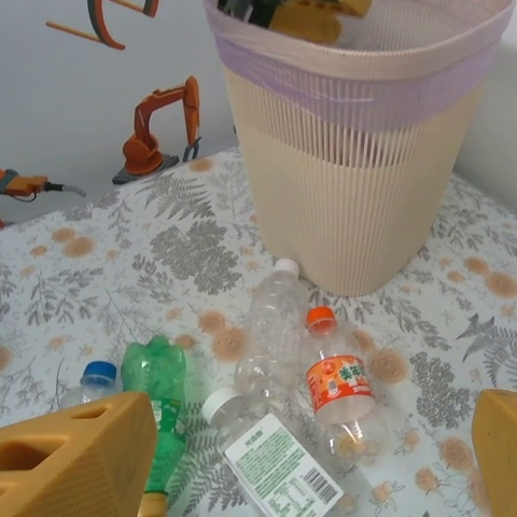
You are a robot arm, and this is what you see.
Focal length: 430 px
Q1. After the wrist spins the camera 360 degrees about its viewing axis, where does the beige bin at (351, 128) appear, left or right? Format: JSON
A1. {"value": "right"}

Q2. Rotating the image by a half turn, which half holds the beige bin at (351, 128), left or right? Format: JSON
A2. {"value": "left"}

